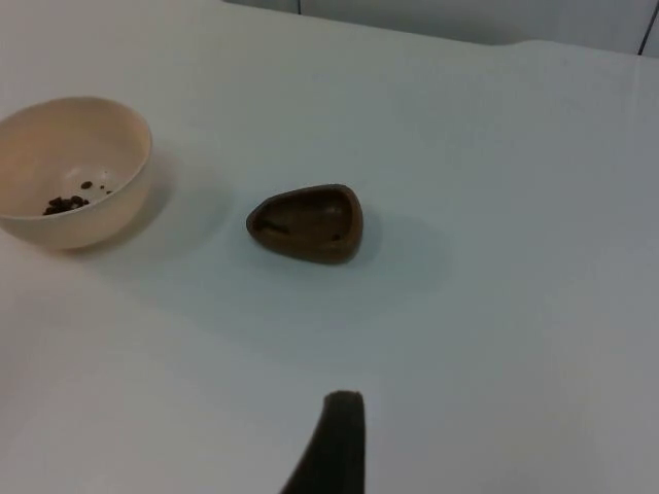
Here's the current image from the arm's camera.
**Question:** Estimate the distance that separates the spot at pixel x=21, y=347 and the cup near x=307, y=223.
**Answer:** 0.234 m

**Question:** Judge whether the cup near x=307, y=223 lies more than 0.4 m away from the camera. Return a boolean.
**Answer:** true

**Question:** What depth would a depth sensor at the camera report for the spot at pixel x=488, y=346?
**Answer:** 0.447 m

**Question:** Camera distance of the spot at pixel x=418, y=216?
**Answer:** 0.533 m

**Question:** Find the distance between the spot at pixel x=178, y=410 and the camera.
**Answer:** 0.421 m

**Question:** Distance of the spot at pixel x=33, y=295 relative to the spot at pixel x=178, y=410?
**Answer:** 0.161 m

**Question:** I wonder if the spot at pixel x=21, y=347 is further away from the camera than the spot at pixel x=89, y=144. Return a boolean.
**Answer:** false

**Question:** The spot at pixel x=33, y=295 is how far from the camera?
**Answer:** 0.488 m

